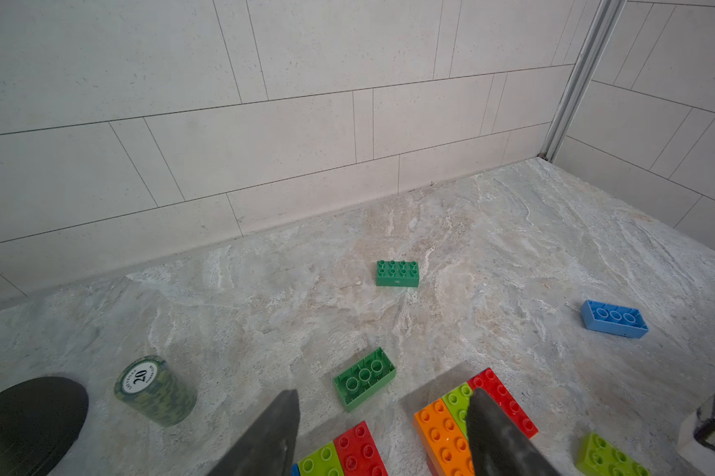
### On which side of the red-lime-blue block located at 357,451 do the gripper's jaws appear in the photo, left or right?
right

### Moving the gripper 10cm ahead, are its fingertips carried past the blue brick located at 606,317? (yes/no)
No.

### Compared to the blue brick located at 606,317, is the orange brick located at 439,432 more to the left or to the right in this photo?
left

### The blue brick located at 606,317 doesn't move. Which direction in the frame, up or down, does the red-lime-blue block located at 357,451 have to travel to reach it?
up

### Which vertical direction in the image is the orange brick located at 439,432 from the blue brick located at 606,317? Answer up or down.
down

